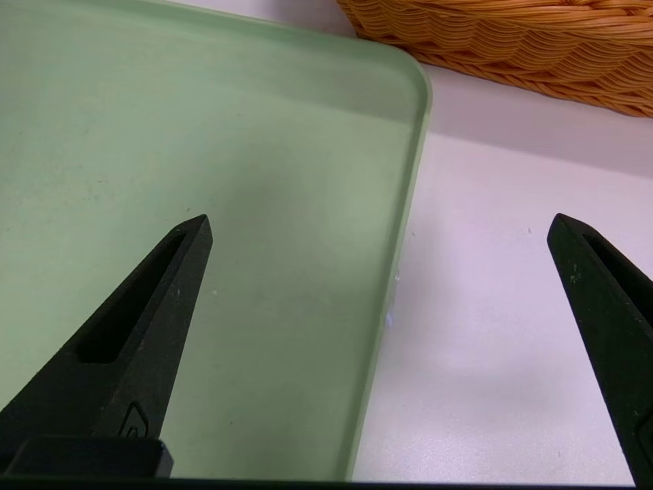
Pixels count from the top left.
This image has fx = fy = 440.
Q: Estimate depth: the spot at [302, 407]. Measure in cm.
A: ~21.0cm
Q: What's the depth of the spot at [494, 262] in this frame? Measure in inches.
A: ~9.0in
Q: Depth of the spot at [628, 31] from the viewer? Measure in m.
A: ~0.168m
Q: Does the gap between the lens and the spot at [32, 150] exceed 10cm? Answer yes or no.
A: Yes
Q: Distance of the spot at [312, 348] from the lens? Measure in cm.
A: ~21.8cm
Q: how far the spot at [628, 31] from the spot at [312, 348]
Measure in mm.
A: ~190mm
